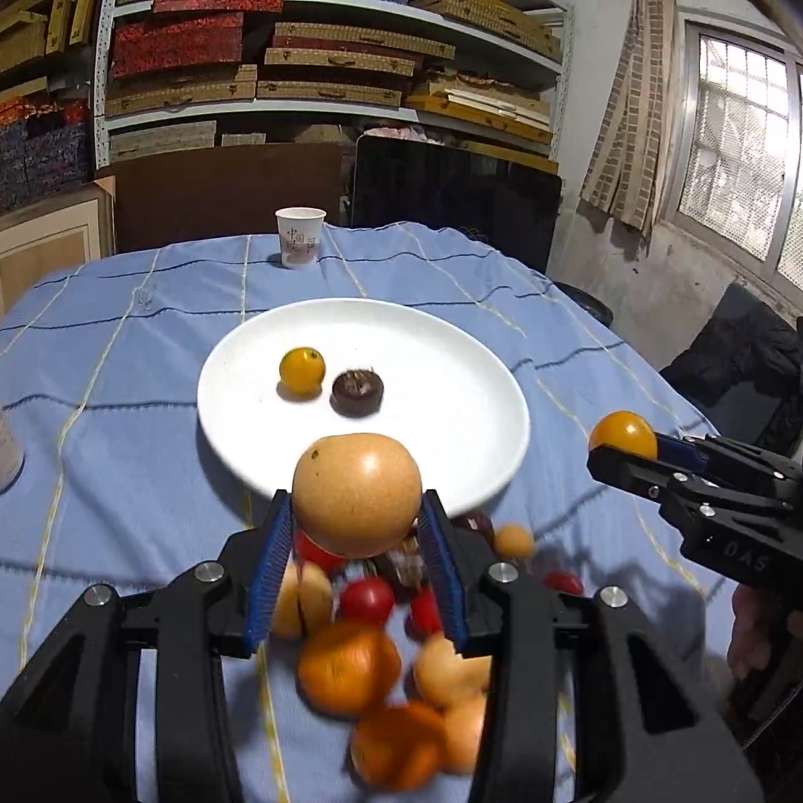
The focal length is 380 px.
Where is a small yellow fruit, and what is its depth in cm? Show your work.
Position in the image: (301, 369)
Edge pixels: (295, 397), (307, 347)
Size in the image = √((307 − 295)² + (397 − 347)²) = 51 px
Real size ≈ 4.2 cm
Distance = focal length × real size ÷ size in the image = 380 × 4.2 ÷ 51 = 31.3 cm
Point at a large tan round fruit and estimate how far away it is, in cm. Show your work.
Position in the image: (356, 494)
Edge pixels: (292, 504), (422, 487)
Size in the image = √((422 − 292)² + (504 − 487)²) = 131 px
Real size ≈ 3.8 cm
Distance = focal length × real size ÷ size in the image = 380 × 3.8 ÷ 131 = 11.0 cm
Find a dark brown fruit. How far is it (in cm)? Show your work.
Position in the image: (356, 392)
Edge pixels: (331, 389), (382, 397)
Size in the image = √((382 − 331)² + (397 − 389)²) = 52 px
Real size ≈ 4.0 cm
Distance = focal length × real size ÷ size in the image = 380 × 4.0 ÷ 52 = 29.2 cm
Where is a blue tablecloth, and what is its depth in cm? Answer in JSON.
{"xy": [112, 370], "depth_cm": 32.1}
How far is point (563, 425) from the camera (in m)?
0.322
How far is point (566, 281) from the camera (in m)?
1.595
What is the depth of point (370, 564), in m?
0.199
